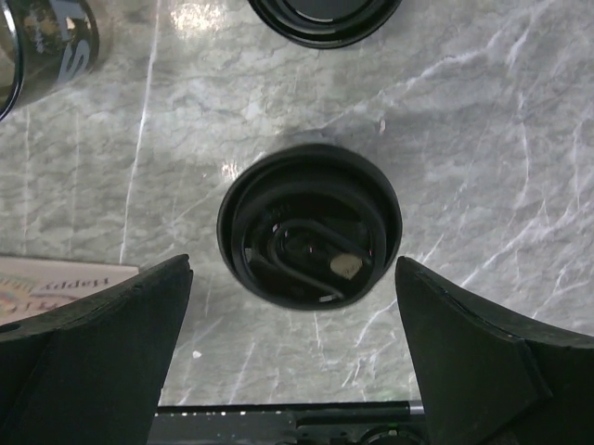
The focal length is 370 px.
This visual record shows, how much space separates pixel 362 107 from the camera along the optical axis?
9.48 inches

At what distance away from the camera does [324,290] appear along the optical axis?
0.579ft

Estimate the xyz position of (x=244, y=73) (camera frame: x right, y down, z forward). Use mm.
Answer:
(-38, -94, 232)

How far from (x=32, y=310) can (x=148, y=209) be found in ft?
0.523

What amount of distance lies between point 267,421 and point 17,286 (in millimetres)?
272

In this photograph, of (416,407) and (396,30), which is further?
(416,407)

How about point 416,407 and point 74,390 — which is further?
point 416,407

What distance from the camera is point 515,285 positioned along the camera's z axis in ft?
0.997

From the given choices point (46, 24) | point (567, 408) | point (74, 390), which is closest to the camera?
point (567, 408)

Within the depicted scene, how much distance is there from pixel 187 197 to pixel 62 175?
0.092 meters

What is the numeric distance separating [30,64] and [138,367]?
0.134m

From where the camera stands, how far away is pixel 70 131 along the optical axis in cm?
25.0

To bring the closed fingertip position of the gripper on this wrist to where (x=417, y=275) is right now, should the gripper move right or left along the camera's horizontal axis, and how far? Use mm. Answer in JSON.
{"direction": "right", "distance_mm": 43}

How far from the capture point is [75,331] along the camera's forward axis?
76 mm

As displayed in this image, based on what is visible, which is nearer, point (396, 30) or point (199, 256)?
point (396, 30)

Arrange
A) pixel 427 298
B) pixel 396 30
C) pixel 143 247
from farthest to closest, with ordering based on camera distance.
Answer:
pixel 143 247, pixel 396 30, pixel 427 298

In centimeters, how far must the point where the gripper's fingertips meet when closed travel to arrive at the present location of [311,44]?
12.5

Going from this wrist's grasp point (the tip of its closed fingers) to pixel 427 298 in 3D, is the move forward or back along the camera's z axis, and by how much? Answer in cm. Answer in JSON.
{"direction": "back", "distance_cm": 3.9}

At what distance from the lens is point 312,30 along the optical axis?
192 mm

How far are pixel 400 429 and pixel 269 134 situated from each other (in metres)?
0.321

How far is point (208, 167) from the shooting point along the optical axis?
0.856ft

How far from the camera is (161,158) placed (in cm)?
25.8

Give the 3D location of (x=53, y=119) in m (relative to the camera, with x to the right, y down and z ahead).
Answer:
(-0.172, -0.069, 0.247)

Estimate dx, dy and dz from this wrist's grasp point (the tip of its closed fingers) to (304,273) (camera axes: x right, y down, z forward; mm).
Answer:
(6, 7, 23)

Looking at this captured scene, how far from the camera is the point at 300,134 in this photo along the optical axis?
250mm

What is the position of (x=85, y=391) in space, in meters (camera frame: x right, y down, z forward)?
(-0.048, 0.038, 0.080)

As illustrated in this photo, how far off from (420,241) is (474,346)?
21.4 cm
